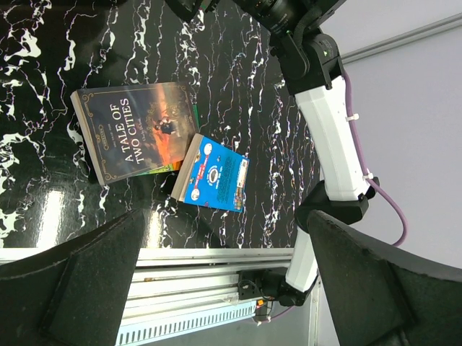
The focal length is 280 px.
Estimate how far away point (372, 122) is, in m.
0.930
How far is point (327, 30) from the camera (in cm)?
91.5
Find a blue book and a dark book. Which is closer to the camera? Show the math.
Blue book: pixel (212, 174), depth ≈ 57.7 cm
Dark book: pixel (140, 127), depth ≈ 47.8 cm
Comparison: 47.8 < 57.7
Answer: dark book
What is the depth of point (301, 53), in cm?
35.2
